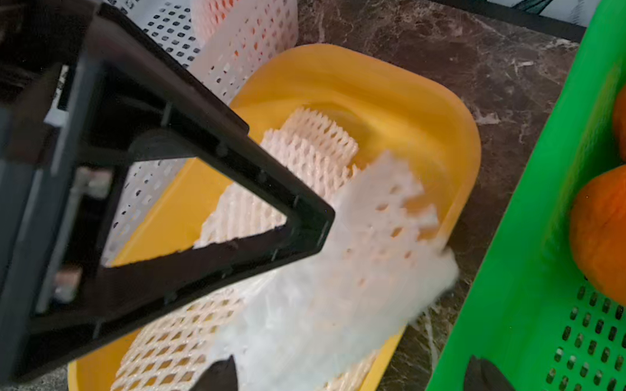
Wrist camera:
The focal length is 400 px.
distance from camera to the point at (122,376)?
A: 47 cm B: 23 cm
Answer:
B
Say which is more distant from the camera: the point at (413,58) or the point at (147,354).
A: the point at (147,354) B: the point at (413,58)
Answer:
B
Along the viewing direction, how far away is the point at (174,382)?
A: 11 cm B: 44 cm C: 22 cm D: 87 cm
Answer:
C
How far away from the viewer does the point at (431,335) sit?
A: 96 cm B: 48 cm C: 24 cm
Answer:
C
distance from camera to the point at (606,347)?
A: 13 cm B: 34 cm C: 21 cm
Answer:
C
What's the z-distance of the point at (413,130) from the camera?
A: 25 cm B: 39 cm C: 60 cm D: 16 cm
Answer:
A
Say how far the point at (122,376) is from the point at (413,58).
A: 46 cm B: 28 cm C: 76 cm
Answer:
B
